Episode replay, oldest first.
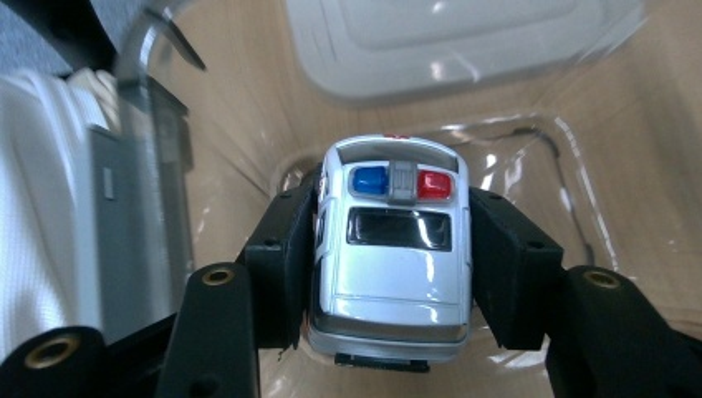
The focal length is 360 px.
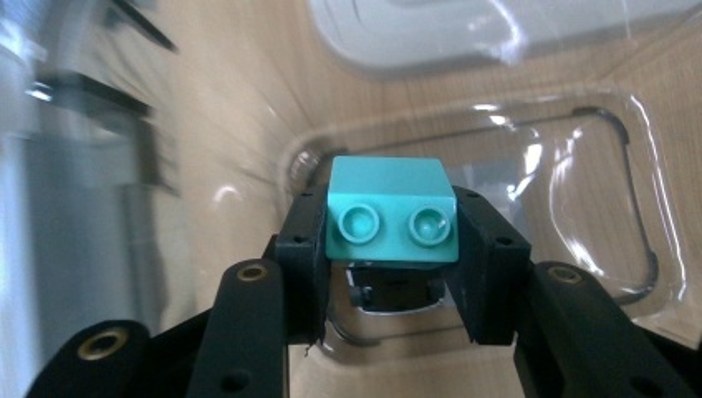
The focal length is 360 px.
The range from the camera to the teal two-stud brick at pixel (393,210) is 9.8 centimetres.
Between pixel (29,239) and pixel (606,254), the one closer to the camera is pixel (29,239).
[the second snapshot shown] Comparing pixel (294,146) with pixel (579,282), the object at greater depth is pixel (294,146).
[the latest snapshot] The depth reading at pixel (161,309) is 19.1 centimetres.
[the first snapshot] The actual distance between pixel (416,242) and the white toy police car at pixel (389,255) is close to 0.7 centimetres.
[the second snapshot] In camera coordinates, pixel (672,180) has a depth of 18.8 centimetres.
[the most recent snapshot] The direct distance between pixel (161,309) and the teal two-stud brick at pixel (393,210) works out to 15.7 centimetres.
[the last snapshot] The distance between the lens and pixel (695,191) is 18.8 centimetres.
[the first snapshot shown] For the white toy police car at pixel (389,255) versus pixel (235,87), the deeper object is pixel (235,87).
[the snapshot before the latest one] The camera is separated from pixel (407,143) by 10.1 centimetres.
